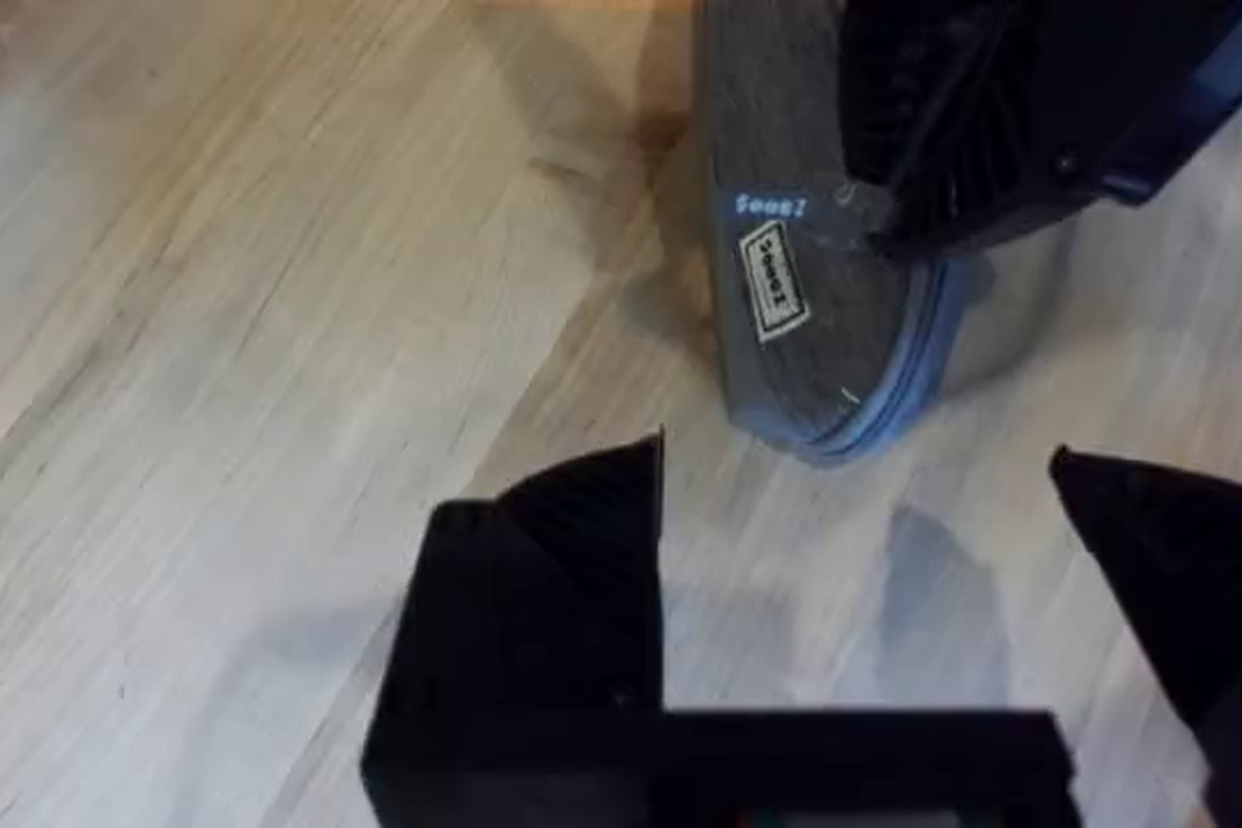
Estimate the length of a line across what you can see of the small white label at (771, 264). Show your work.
True span ≈ 3.5 cm
Edges: (763, 225), (785, 331)
Span in the image = √((785 - 763)² + (331 - 225)²) = 108 px
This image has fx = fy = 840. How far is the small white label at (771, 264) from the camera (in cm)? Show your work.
Depth = focal length × true span / span in the image = 840 × 3.5 / 108 = 27.2 cm
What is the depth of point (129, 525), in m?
0.271
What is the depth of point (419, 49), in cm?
32.4
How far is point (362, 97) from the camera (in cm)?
31.7
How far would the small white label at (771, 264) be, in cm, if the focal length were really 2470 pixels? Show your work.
Depth = focal length × true span / span in the image = 2470 × 3.5 / 108 = 80.0 cm
